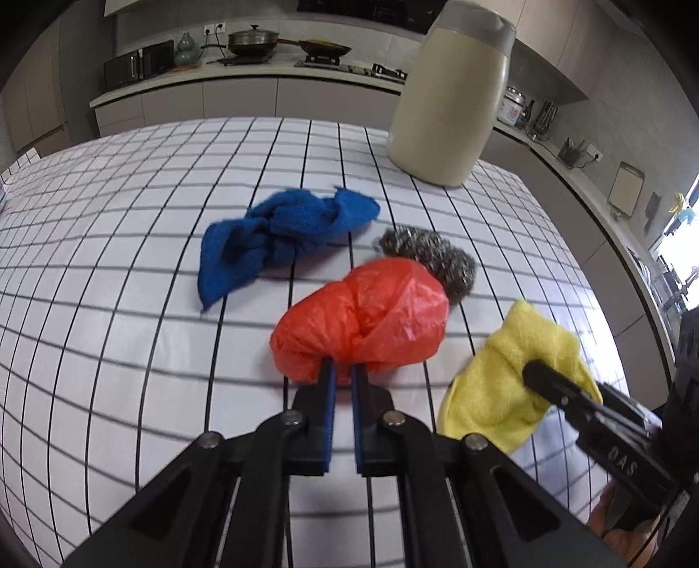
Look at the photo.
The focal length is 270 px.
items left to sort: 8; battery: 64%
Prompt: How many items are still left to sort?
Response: 8 items

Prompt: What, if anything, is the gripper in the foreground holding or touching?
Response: The gripper's tips appear to be touching the near edge of a crumpled red plastic bag.

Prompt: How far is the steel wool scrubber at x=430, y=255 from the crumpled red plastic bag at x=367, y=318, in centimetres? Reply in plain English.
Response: Around 9.0 cm, point to point.

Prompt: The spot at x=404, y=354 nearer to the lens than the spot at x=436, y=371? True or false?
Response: true

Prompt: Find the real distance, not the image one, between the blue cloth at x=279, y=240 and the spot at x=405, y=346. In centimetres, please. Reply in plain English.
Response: About 10.7 cm apart.

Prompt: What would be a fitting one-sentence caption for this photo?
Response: A black gripper reaches toward cleaning items and a red plastic bag on a white gridded table in a kitchen.

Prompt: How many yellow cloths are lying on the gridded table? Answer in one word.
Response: One

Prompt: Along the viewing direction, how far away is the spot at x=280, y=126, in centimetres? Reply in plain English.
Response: 34.1 cm.

